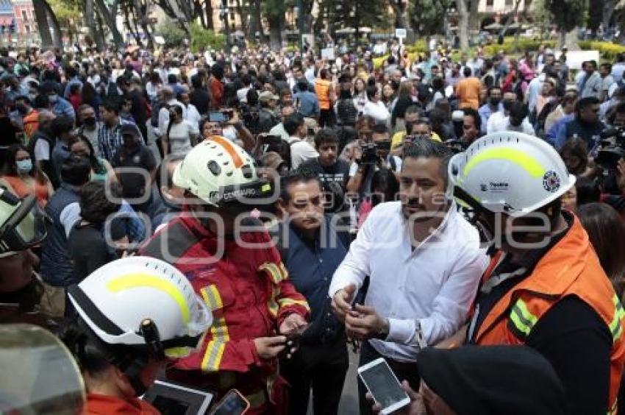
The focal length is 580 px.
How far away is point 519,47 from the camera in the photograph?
31484 millimetres

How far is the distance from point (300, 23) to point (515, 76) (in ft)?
78.5

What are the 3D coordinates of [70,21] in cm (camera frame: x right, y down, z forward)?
(-2892, -2223, 6956)

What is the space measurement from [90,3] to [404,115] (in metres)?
37.9

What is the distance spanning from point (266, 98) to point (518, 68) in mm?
8735

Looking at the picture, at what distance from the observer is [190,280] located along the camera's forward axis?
246cm

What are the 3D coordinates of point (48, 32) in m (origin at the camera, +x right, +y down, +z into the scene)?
(-15.40, -10.25, 33.94)

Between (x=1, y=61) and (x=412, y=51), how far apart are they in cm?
2052

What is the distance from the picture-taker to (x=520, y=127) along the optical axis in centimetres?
753

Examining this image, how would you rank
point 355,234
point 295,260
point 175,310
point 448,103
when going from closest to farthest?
point 175,310, point 295,260, point 355,234, point 448,103

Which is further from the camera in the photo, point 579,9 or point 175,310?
point 579,9

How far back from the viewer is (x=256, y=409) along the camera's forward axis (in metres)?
2.69

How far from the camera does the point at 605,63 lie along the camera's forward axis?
12227 mm

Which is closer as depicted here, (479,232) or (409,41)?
(479,232)

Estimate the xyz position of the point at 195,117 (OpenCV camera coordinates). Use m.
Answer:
(-1.93, -1.49, 9.58)

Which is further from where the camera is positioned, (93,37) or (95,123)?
(93,37)

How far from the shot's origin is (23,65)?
19.3 m

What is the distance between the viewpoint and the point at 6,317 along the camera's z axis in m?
2.37

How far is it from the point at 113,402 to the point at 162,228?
1.14 m

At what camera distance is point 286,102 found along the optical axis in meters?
9.23

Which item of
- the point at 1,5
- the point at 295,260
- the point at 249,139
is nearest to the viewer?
the point at 295,260

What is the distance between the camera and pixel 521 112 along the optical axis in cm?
739

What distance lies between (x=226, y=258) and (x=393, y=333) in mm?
801
